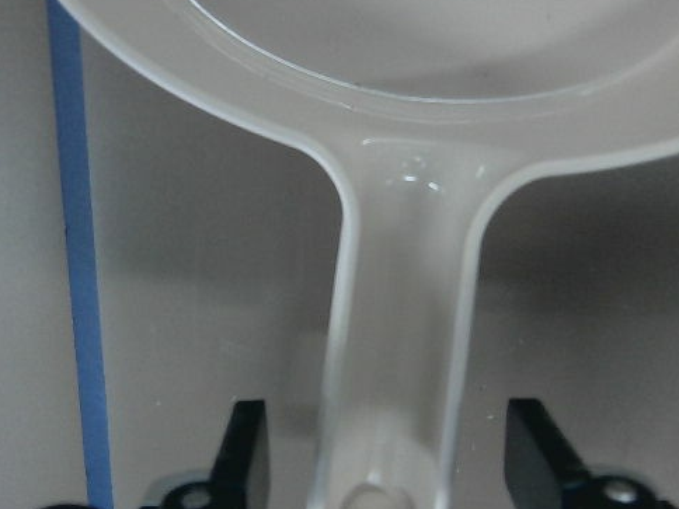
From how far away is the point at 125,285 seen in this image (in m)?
0.220

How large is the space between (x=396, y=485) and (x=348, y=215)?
70 mm

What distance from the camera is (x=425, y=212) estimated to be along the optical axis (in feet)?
0.558

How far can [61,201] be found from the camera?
21.4cm

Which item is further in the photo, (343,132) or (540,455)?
(343,132)

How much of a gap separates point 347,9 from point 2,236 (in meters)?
0.134

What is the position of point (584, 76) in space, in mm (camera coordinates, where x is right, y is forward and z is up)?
(71, 191, 52)

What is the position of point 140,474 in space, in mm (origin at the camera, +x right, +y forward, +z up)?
(-72, 238, -80)

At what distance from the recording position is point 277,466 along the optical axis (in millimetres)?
233

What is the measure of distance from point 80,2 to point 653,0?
15.2 cm

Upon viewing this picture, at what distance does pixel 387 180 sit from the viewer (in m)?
0.172

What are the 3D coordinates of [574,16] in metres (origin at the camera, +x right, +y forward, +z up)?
(0.067, 0.187, 0.068)

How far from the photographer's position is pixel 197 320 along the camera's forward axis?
0.221 metres

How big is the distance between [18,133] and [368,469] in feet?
0.492

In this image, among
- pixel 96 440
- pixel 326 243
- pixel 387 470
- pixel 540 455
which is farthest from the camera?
pixel 96 440

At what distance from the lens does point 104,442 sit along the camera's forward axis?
235 mm

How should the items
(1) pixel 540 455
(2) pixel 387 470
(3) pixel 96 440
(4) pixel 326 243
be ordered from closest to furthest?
(1) pixel 540 455 → (2) pixel 387 470 → (4) pixel 326 243 → (3) pixel 96 440

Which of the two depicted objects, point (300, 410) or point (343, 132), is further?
point (300, 410)

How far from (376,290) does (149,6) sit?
0.097m

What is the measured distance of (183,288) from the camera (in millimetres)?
219

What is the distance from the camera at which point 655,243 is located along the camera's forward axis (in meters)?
0.205

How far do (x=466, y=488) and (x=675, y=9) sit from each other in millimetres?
167
